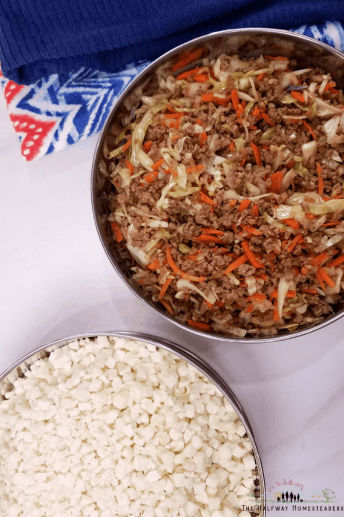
- What is the distance between the camera and the shredded carrot at pixel (179, 271)?
1: 0.098 m
2: 0.046 m
3: 0.209 m
4: 0.444 m
- 4
- How big is the shredded cabbage at pixel (142, 134) along its longest side?
1: 0.028 m
2: 0.009 m
3: 0.051 m
4: 0.016 m
- 3
- Not the length, the width: how wide is the shredded carrot at pixel (179, 271)?
- 0.003 m
- How wide is the shredded cabbage at pixel (142, 134) where the fingers would close on it?
- 0.010 m
- I'd like the distance from the camera to the shredded cabbage at pixel (142, 134).
1: 0.453 m
2: 0.111 m
3: 0.224 m
4: 0.918 m
- 1
